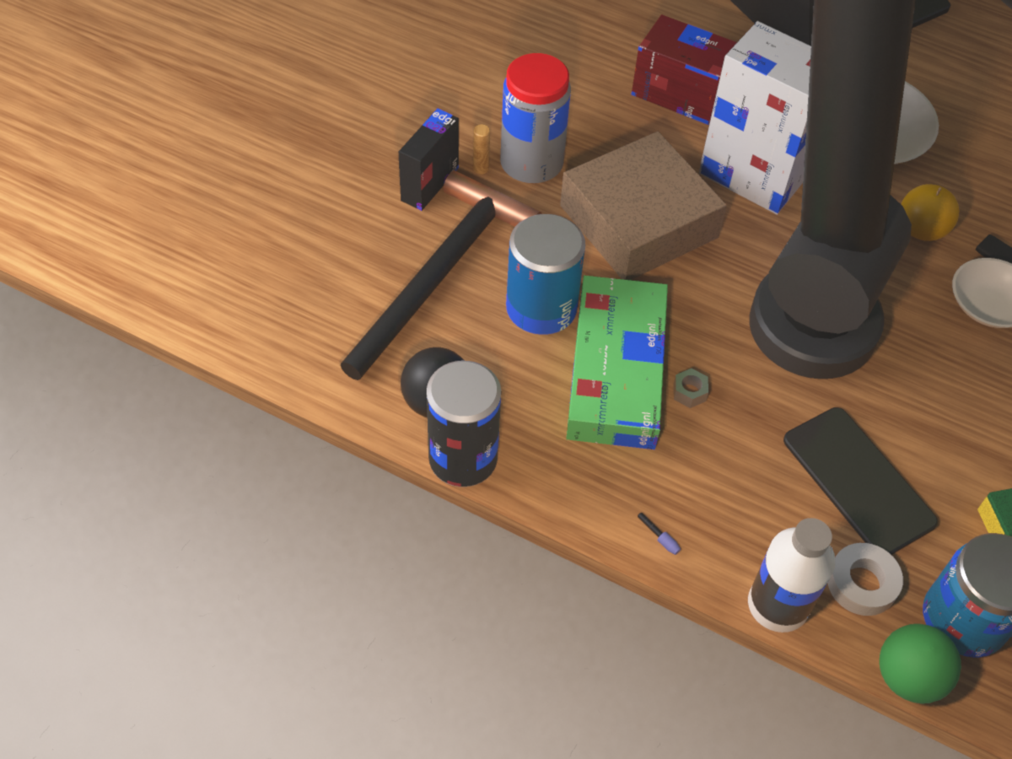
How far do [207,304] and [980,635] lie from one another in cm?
80.7

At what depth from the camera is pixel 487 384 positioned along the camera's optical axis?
3.732 ft

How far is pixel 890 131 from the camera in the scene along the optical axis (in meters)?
1.09

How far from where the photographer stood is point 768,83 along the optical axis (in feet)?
4.27

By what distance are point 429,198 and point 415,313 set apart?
0.504 ft

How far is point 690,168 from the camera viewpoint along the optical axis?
54.58 inches

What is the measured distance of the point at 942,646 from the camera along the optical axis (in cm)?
107.4

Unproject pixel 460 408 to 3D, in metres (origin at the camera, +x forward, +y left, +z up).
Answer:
(1.123, 0.040, -0.025)

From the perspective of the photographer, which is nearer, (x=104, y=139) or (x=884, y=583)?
(x=884, y=583)

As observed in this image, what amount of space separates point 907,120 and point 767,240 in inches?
10.16

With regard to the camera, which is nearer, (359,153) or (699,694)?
(359,153)

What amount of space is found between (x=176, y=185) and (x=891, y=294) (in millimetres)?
785

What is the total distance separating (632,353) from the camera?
4.154 feet

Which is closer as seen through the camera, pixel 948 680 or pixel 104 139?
pixel 948 680

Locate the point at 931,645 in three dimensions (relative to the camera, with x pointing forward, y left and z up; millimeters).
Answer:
(1072, -355, -222)

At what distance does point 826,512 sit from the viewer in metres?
1.22

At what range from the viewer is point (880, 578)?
1174 mm

